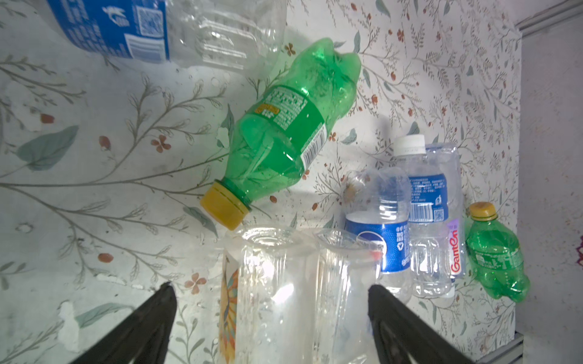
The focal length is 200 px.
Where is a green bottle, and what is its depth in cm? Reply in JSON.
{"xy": [282, 132], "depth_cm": 12.7}
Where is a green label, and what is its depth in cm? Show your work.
Pixel: (286, 108)
Edges: (266, 93), (321, 148)
Span in pixels = sqrt((321 - 266)**2 + (148 - 93)**2) = 78 px
Real span ~ 5.2 cm
Depth = focal length * real span / span in pixels = 200 * 5.2 / 78 = 13.3 cm
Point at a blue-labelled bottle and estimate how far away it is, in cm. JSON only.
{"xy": [377, 191], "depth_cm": 19.3}
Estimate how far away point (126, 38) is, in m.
0.105
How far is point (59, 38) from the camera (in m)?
0.124
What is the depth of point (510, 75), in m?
0.442
